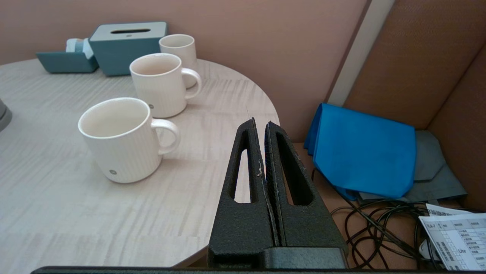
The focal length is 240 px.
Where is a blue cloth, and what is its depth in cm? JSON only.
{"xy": [360, 145], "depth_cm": 70.1}
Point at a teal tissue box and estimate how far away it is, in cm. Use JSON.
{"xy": [61, 62], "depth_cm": 59.5}
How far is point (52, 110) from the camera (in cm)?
50.6
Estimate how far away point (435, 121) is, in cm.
76.1
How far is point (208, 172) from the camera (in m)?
0.385
